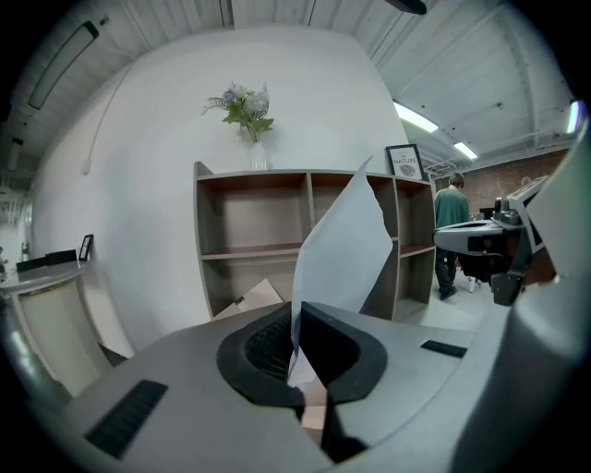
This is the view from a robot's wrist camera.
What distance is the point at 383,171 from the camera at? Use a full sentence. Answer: The point at 383,171 is at a depth of 0.585m.
